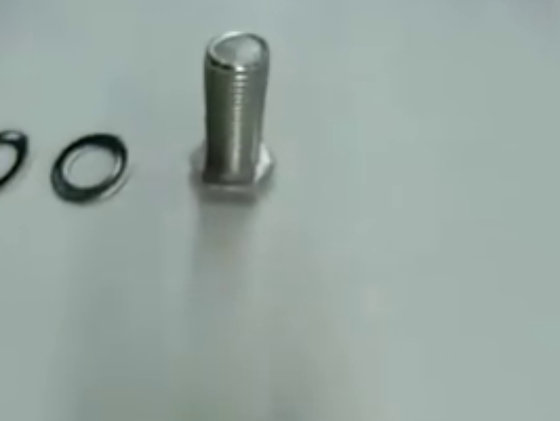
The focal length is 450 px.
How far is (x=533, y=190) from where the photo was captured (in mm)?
199

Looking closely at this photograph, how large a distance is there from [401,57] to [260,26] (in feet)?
0.253

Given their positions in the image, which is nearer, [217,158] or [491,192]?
[217,158]

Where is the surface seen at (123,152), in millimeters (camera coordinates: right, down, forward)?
(-65, -27, 181)

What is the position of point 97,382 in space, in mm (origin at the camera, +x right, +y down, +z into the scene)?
(-62, 55, 134)

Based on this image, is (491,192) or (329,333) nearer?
(329,333)

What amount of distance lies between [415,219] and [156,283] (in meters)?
0.105

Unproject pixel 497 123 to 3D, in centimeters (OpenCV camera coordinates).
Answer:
(11.5, -5.3, 21.9)

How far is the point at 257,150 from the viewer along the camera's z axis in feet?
0.529

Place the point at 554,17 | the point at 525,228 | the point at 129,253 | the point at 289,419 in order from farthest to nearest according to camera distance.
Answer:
the point at 554,17 → the point at 525,228 → the point at 129,253 → the point at 289,419

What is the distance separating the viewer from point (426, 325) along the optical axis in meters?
0.157

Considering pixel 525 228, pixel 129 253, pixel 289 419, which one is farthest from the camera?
pixel 525 228

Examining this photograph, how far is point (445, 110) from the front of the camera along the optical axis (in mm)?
216

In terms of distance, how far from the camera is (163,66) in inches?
8.30

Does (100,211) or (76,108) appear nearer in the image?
(100,211)

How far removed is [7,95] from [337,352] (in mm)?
203

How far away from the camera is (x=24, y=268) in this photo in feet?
0.499

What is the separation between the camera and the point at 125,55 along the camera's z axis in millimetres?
214

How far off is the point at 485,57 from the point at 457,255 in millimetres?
150

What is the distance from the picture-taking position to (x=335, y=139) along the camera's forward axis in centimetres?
19.6

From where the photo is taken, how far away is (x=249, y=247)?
16.5 cm

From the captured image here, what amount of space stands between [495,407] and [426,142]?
122 millimetres

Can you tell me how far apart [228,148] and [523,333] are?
0.447 feet
